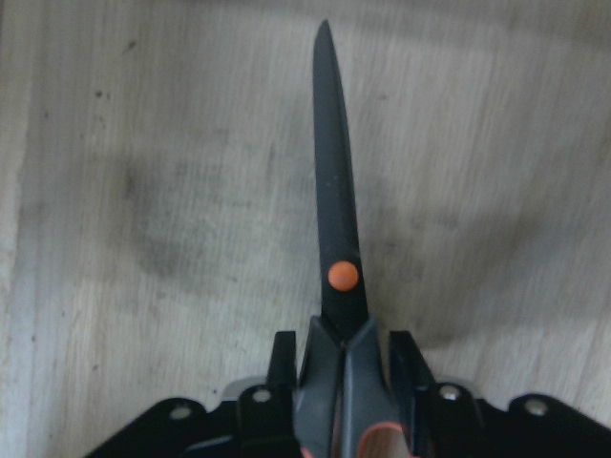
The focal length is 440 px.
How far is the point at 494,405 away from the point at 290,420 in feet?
0.160

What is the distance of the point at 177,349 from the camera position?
0.531 feet

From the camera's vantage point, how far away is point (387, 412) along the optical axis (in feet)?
0.349

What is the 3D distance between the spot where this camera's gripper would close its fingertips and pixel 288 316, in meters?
0.033

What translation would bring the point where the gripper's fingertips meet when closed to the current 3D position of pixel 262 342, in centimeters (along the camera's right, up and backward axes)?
(-2.9, 1.6, -0.2)

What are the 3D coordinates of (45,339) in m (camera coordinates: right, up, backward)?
(-0.095, -0.040, -0.158)

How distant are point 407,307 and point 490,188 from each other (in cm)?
5.2

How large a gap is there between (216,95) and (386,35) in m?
0.061

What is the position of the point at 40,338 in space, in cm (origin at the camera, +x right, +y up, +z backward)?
(-9.7, -4.0, -15.8)

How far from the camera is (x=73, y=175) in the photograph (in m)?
0.153

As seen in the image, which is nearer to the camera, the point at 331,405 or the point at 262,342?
the point at 331,405

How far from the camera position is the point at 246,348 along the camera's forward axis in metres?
0.162

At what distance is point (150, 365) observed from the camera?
0.162m

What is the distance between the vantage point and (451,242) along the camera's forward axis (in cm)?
15.8

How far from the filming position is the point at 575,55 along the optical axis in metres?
0.151

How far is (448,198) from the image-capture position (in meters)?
0.156

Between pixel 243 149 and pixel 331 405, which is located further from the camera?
pixel 243 149

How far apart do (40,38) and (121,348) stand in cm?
11.0

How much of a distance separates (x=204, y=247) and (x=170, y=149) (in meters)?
0.036

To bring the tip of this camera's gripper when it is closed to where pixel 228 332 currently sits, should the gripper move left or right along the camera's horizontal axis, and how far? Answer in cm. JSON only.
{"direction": "left", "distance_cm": 4.2}

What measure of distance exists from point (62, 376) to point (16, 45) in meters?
0.116

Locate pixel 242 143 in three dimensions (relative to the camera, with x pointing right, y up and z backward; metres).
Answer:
(-0.024, 0.029, -0.154)

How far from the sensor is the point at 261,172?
155 mm
